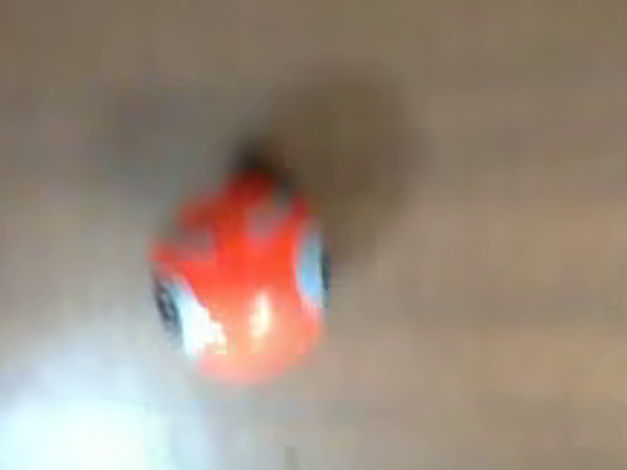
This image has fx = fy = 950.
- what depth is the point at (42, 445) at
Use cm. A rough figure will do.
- 40 cm.
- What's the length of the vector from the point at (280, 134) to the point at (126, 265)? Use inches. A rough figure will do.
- 3 in.
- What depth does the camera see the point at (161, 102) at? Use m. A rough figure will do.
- 0.34 m.
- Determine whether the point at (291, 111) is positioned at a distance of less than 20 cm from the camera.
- No.
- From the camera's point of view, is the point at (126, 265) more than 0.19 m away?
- Yes.
